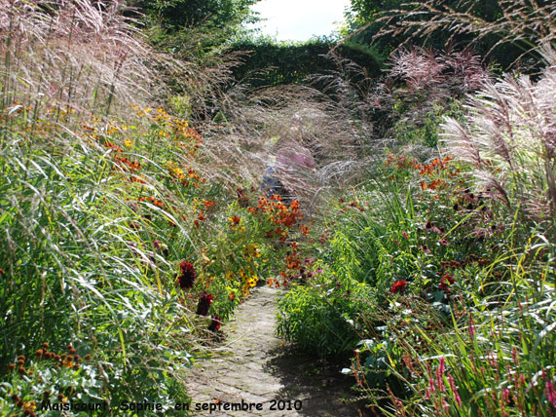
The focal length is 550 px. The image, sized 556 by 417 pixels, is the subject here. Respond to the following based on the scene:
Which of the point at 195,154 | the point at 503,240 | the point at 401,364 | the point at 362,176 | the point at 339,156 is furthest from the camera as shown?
the point at 339,156

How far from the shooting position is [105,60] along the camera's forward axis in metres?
2.98

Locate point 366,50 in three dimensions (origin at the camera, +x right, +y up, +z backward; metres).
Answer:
(2.22, 3.97, -13.94)

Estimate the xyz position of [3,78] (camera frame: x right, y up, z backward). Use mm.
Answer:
(-1266, 599, -2523)

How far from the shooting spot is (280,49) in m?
14.0

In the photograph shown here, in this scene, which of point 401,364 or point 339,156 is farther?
point 339,156

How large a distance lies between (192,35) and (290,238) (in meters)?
2.40

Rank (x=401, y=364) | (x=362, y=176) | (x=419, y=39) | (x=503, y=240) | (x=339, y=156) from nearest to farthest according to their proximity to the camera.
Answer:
(x=401, y=364) → (x=503, y=240) → (x=362, y=176) → (x=339, y=156) → (x=419, y=39)

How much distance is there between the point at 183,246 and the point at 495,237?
2.04 m

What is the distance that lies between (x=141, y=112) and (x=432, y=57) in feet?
13.3

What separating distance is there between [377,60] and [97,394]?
12836mm

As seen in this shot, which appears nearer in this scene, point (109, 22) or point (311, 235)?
point (109, 22)

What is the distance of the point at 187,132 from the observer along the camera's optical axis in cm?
498

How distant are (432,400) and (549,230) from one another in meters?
0.86

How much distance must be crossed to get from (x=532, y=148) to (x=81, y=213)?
8.38 ft

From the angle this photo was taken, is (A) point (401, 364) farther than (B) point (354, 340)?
No

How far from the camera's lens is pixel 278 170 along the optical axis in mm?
5846

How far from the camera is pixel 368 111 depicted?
264 inches

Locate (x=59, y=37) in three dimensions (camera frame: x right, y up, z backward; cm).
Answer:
(-133, 104, -335)

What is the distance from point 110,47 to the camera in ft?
10.4

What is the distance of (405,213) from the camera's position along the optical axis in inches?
175

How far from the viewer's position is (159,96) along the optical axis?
539cm

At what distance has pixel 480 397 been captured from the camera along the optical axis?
6.71ft
